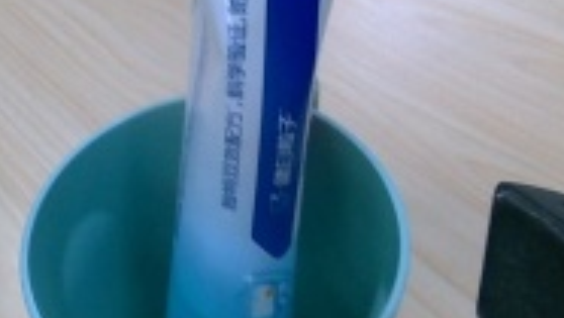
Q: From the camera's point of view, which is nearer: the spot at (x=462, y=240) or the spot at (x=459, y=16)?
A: the spot at (x=462, y=240)
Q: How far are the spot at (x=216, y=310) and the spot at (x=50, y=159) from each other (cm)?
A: approximately 17.8cm
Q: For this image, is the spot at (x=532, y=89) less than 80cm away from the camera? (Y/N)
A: Y
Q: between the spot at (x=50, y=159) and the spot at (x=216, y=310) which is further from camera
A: the spot at (x=50, y=159)
